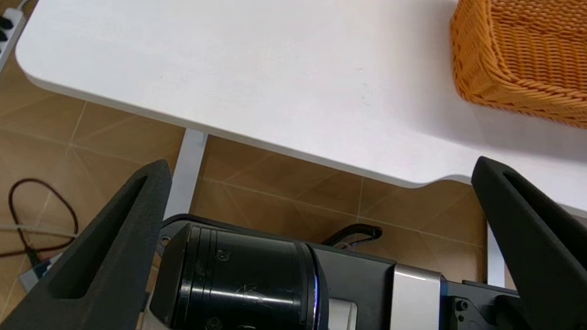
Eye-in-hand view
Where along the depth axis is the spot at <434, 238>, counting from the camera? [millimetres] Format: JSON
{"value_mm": 1188}
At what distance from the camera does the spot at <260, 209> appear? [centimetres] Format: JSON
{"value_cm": 108.1}
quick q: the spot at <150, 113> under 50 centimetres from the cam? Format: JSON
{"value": true}
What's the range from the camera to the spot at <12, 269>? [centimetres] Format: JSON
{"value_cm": 90.5}
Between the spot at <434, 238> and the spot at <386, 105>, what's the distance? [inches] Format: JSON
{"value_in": 34.2}
